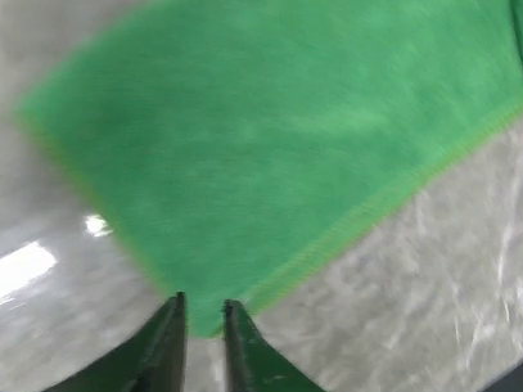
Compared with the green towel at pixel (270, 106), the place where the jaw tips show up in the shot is lower.
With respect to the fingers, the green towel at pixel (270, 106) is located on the right.
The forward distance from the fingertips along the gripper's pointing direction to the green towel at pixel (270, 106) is 0.114 m.
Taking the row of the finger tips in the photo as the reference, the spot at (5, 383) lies below it.
